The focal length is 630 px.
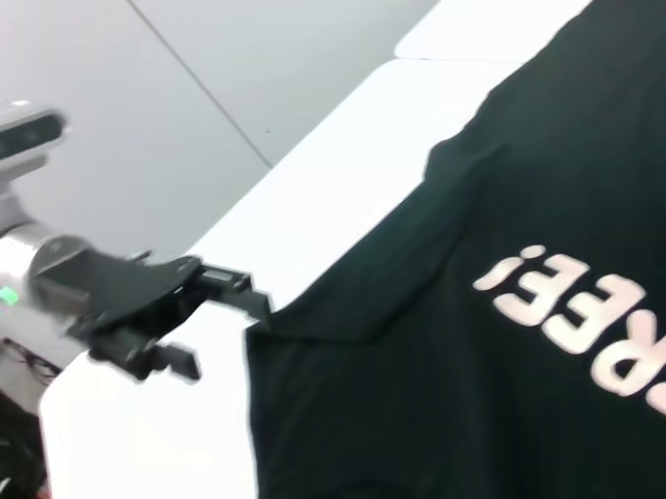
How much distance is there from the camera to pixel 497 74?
0.62 meters

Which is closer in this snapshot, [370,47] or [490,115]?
[490,115]

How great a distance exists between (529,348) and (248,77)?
578mm

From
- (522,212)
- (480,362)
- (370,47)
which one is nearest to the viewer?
(480,362)

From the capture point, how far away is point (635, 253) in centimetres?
37.2

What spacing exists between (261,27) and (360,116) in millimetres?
183

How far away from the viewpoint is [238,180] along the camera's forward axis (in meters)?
0.87

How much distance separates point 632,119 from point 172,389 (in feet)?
1.44

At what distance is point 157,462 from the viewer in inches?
19.99

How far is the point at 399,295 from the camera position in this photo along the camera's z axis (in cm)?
46.5

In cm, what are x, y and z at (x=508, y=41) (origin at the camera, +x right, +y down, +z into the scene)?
(17.4, -21.7, 65.5)

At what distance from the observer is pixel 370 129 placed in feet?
2.31

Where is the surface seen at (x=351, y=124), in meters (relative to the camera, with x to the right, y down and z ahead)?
(0.014, -0.150, 0.744)

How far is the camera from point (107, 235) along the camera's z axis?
2.740 ft

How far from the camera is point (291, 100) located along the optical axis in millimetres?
852

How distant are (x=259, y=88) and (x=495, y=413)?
0.60m

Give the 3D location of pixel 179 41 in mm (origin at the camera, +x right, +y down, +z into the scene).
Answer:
(-193, -255, 768)

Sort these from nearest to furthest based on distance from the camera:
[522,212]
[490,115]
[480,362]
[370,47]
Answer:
[480,362], [522,212], [490,115], [370,47]

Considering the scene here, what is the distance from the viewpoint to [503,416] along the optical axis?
0.34m

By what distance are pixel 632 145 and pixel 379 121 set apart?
1.047ft

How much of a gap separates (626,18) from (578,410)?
38.6cm

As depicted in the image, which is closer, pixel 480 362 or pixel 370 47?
pixel 480 362

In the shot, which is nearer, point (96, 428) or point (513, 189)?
point (513, 189)
